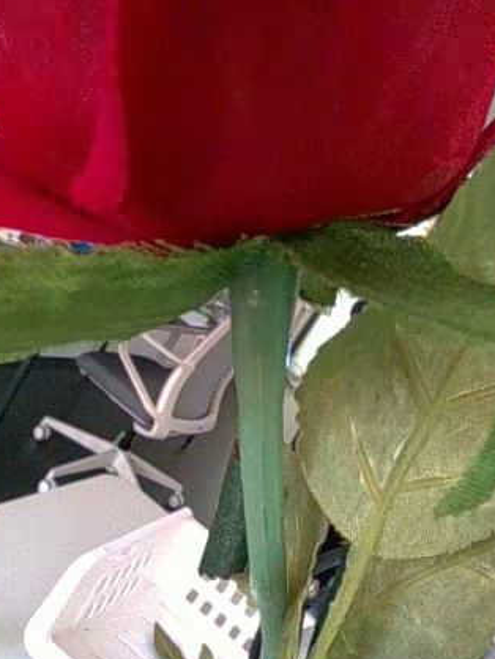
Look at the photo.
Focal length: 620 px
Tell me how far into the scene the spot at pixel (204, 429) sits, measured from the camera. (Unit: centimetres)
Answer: Around 259.4 cm
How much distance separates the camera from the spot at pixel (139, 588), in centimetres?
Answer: Around 78.9 cm
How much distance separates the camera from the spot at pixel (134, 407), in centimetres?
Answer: Around 234.2 cm
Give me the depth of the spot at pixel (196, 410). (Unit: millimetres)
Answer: Around 2494 mm
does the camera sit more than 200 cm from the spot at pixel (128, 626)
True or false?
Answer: False
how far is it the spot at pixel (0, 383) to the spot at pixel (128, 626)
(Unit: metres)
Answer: Around 2.425 m
